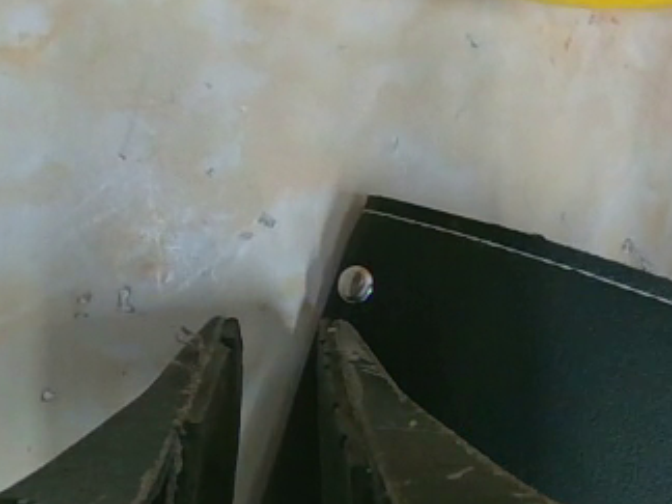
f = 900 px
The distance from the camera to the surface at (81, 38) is 136 mm.
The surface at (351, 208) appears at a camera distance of 163 mm.
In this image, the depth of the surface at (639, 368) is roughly 159 mm.
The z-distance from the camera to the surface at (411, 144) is 169 mm.
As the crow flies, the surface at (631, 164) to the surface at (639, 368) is 56 mm.
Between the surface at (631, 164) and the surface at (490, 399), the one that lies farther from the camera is the surface at (631, 164).
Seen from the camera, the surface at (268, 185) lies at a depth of 154 mm.
